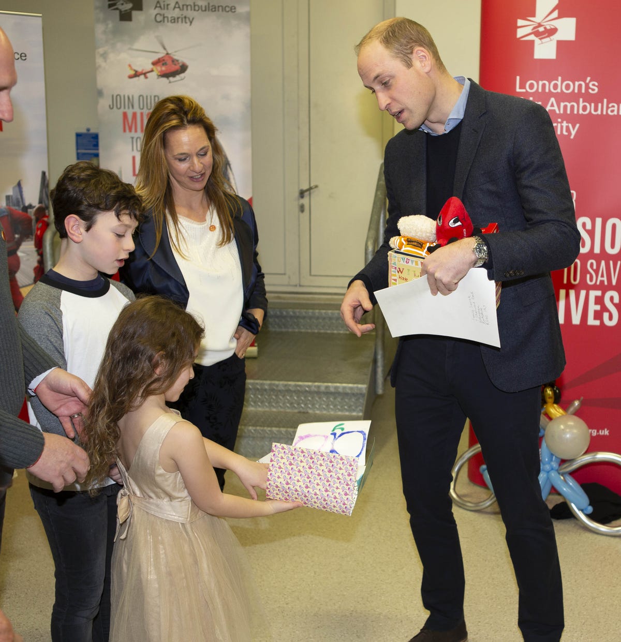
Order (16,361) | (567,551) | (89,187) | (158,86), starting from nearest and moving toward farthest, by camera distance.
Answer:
(16,361) → (89,187) → (567,551) → (158,86)

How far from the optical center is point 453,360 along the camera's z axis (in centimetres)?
200

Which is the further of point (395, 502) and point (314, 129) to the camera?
point (314, 129)

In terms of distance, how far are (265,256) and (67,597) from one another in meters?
4.65

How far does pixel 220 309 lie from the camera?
238cm

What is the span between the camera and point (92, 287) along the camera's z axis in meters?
1.93

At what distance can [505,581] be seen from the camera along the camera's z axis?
9.04ft

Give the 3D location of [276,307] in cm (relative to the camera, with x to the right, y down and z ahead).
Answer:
(-27, -10, 562)

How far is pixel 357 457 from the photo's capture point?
1.57 meters

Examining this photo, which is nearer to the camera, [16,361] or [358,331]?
[16,361]

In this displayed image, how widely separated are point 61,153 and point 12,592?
4.58 meters

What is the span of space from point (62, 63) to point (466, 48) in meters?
3.97

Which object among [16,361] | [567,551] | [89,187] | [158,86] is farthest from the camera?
[158,86]

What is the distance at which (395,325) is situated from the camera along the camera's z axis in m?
1.92

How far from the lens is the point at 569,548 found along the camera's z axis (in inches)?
118

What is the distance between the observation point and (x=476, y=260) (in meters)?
1.70

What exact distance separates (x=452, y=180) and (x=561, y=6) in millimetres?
1550

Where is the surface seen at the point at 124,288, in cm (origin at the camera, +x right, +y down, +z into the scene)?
(-54, -9, 210)

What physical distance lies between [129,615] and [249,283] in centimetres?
115

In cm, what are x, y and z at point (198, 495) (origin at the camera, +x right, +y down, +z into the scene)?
(-26, 41, 169)

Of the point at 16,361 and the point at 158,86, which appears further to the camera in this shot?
the point at 158,86

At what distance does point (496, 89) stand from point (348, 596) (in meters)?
2.20

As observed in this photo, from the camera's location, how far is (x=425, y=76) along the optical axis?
6.17 feet
